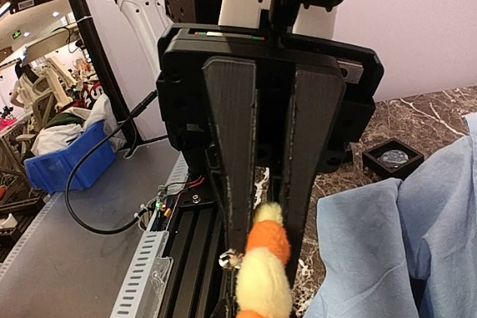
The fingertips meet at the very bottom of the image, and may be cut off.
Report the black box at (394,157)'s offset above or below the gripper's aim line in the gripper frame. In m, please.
0.068 m down
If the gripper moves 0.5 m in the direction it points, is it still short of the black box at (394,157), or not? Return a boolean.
false
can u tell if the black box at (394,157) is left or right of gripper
right
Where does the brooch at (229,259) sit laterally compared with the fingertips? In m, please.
0.007 m left
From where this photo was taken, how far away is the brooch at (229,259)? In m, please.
0.076 m
